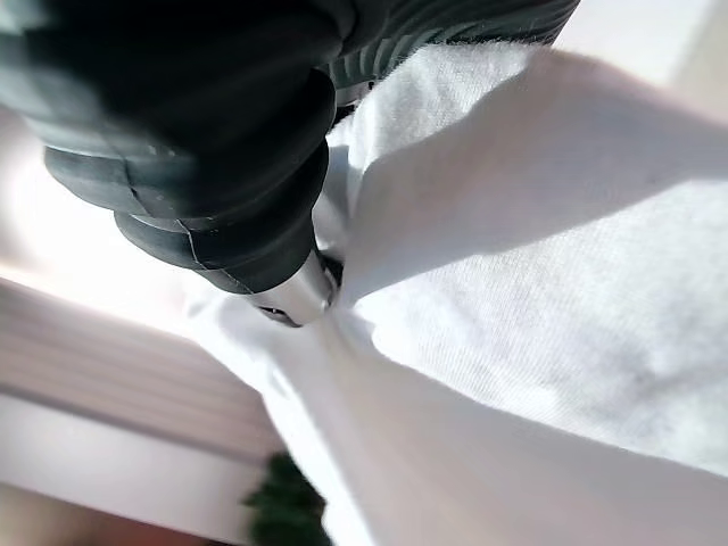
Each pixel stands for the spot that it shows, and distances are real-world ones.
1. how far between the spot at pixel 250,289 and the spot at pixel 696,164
11 cm
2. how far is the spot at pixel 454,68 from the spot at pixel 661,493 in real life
13 cm
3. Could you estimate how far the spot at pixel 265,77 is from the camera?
5 cm
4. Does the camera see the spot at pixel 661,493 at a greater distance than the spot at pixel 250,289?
yes
